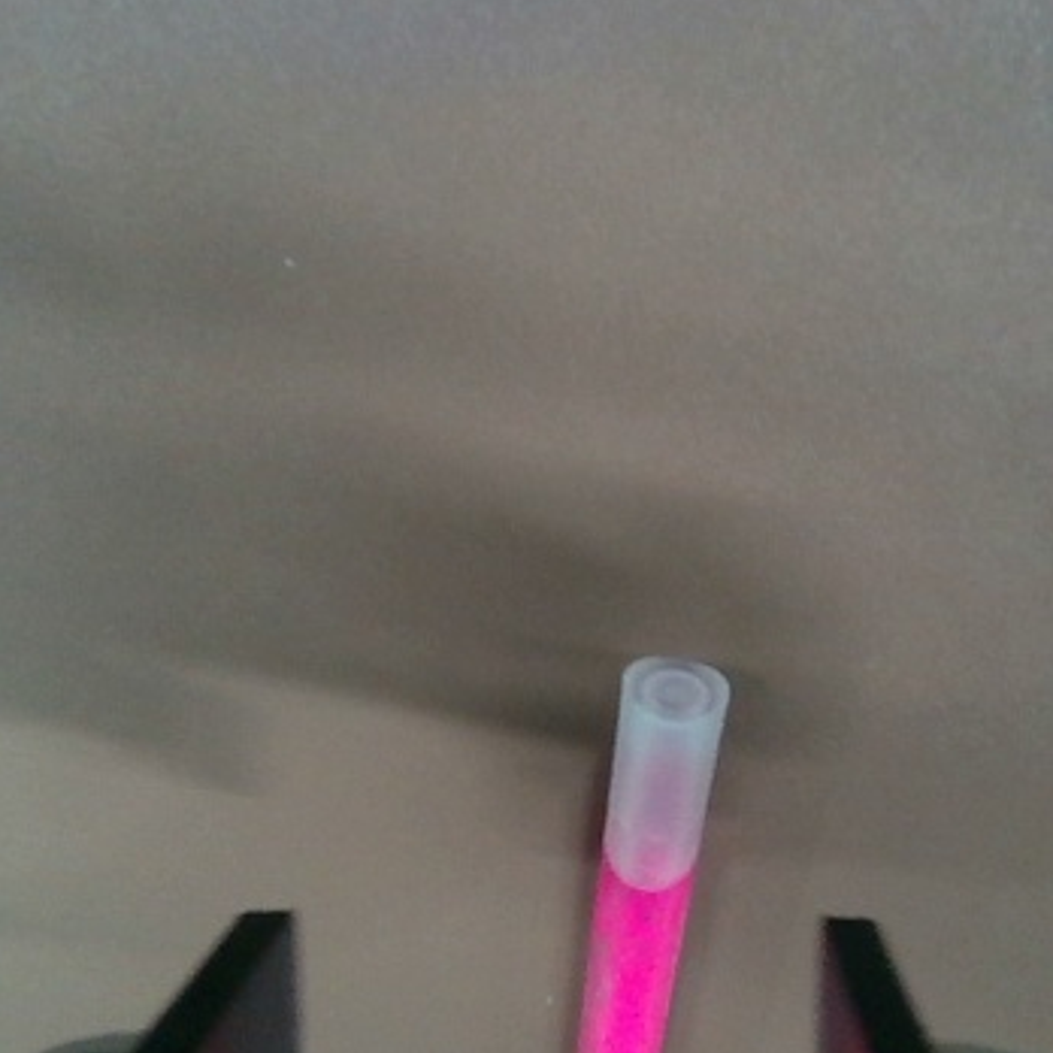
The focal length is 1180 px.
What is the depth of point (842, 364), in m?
0.142
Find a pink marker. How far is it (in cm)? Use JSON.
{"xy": [670, 700], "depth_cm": 16.8}
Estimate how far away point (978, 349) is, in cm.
14.0
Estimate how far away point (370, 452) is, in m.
0.155
